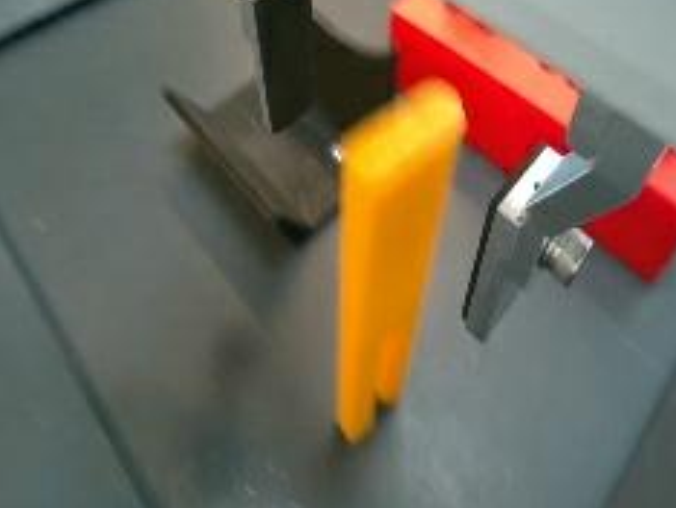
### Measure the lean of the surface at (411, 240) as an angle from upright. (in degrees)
3

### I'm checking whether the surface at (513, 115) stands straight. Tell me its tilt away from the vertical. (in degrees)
0

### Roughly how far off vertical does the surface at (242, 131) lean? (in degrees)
90

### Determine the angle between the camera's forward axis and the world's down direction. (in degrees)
38

